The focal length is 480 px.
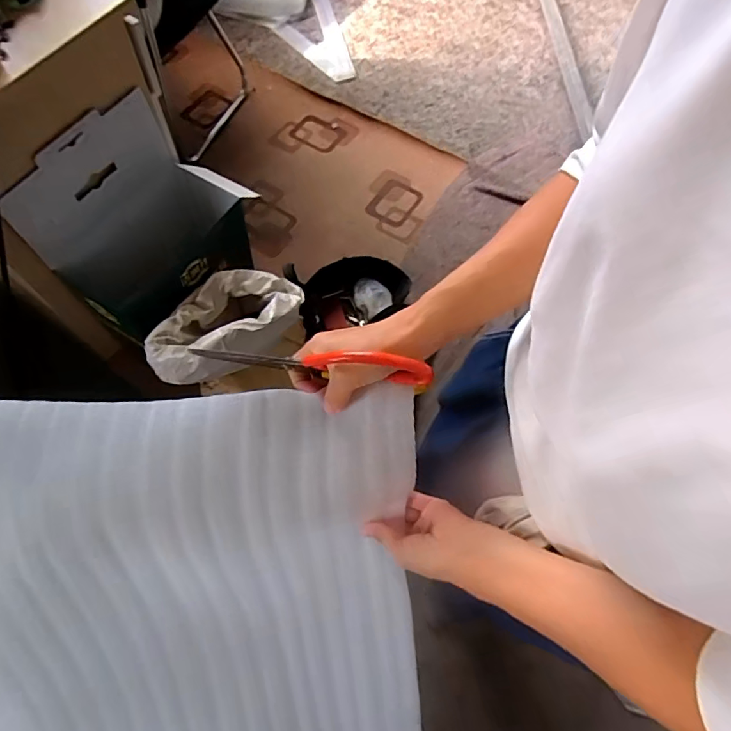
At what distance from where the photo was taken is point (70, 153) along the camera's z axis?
87.3cm

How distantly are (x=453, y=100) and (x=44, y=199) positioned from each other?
1565 millimetres

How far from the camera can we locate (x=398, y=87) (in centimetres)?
192.9

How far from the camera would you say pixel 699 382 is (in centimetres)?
19.0

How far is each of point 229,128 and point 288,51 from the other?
0.568m

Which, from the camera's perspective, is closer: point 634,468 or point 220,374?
point 634,468

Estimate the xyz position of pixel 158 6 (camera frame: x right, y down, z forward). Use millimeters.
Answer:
(-578, -996, 1284)

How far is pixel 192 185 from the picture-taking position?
3.870ft

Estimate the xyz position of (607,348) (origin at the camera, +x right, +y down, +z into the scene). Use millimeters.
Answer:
(110, -8, 230)

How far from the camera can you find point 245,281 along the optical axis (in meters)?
1.133

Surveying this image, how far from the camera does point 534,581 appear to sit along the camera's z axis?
337 mm

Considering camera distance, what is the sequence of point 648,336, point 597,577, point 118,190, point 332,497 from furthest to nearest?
point 118,190
point 332,497
point 597,577
point 648,336

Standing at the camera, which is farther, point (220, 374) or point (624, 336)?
point (220, 374)

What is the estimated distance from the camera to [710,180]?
0.181m

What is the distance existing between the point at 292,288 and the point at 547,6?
1740 millimetres

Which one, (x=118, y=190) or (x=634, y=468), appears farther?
(x=118, y=190)

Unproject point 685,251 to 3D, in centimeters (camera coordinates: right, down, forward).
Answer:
(11.9, -4.3, 19.1)

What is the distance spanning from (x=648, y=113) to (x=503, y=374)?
25.0 cm

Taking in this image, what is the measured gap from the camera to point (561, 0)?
7.186 feet

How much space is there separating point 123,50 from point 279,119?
3.271ft

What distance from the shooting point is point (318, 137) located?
176.9cm

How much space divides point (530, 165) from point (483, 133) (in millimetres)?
225

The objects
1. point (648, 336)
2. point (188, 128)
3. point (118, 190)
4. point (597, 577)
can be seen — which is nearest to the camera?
point (648, 336)
